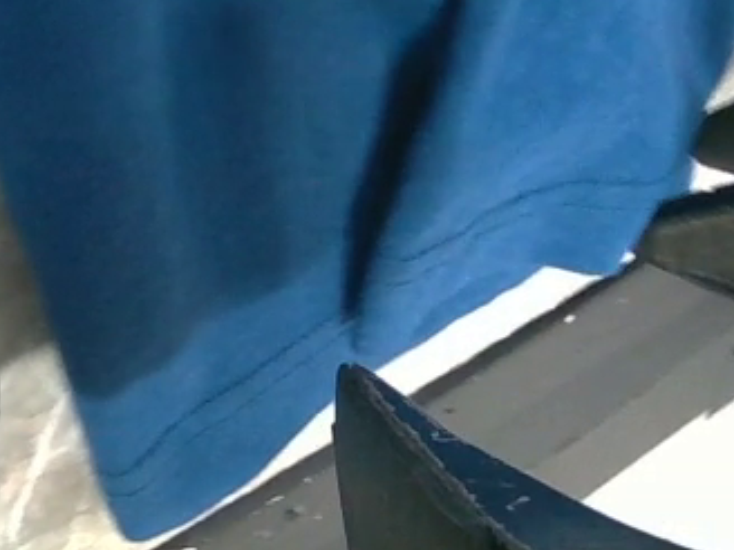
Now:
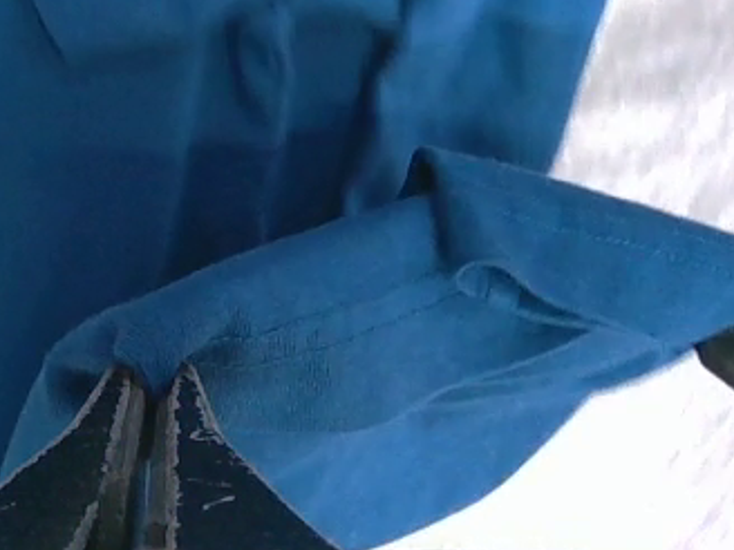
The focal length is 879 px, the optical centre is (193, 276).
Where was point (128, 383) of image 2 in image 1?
on the gripper
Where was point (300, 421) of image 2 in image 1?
moved
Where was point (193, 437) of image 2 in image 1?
on the gripper
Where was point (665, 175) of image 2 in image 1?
out of view
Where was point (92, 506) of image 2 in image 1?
on the gripper
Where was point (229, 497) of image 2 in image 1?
on the gripper
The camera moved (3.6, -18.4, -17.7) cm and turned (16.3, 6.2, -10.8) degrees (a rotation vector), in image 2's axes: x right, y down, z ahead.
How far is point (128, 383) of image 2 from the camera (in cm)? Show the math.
Match in image 1: it moves with the camera, so can't triangulate
Depth by eye ≈ 12.9 cm
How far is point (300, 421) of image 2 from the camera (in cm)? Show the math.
Match in image 1: it moved, so can't triangulate
Depth by eye ≈ 17.3 cm
